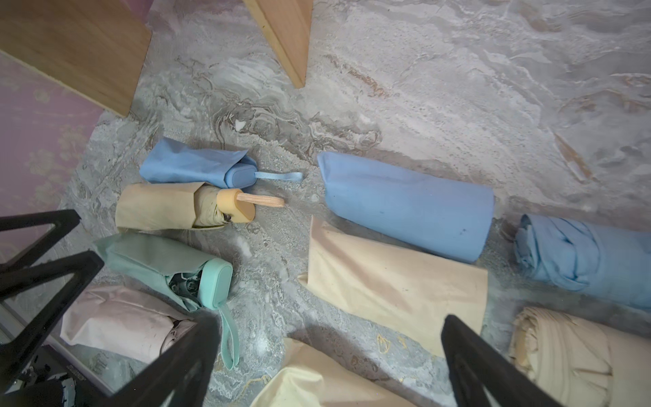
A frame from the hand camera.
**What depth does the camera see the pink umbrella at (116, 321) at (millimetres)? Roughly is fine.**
274mm

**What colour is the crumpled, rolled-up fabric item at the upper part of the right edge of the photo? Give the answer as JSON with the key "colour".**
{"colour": "blue"}

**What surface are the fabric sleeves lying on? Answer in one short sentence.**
The sleeves are lying on a grey marble-patterned surface.

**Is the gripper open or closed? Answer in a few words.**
It is open.

